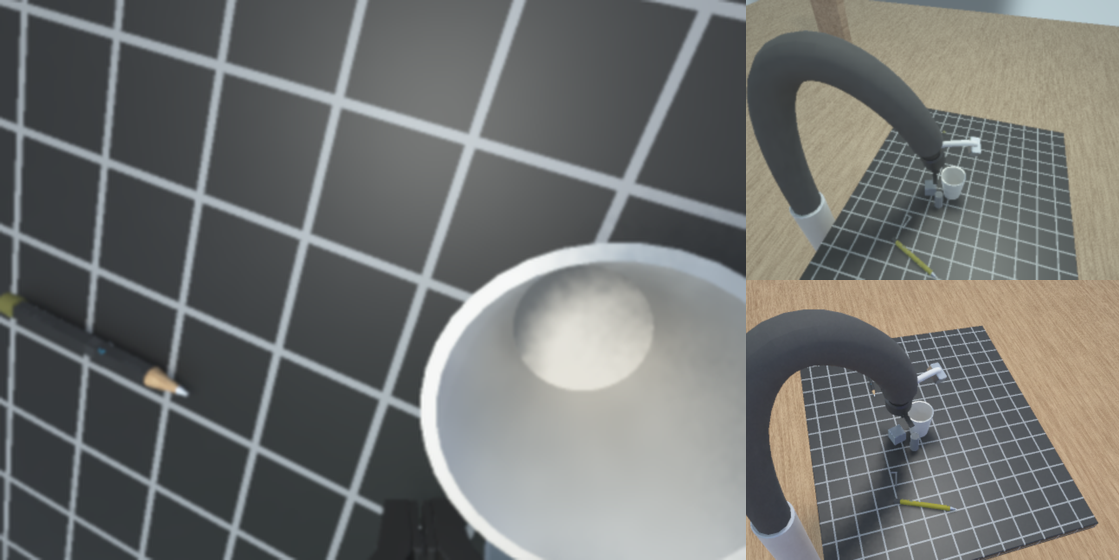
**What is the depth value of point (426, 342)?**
179 millimetres

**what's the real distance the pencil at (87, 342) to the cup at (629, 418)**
223 millimetres

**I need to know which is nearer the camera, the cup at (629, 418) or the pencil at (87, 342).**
The cup

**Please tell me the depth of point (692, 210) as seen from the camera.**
145 millimetres

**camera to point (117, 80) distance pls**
206 millimetres

